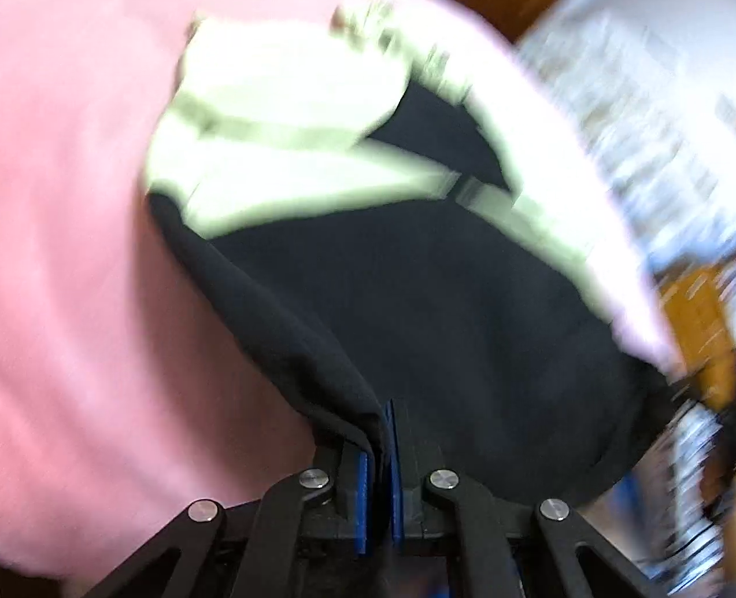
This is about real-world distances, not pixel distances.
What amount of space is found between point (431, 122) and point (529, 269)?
0.197 metres

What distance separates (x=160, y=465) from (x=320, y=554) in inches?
4.61

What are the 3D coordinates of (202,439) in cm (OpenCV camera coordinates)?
(-8.0, 6.6, 14.7)

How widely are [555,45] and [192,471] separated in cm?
242.4

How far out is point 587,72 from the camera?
4.376ft

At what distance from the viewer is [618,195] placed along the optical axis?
116.5 centimetres

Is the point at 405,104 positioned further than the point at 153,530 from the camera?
Yes

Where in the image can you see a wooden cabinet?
(701, 322)

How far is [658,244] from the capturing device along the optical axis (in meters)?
1.034

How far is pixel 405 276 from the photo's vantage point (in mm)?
235

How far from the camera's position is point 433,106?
39.2 centimetres

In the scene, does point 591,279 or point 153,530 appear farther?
point 591,279

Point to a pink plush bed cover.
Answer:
(53, 273)

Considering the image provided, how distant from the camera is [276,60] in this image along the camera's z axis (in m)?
0.276

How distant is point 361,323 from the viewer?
0.202 m

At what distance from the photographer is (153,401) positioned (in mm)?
142

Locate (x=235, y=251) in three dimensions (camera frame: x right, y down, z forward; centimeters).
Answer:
(-7.0, -2.6, 17.7)

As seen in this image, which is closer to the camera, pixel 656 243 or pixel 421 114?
pixel 421 114

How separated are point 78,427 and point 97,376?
0.028 meters
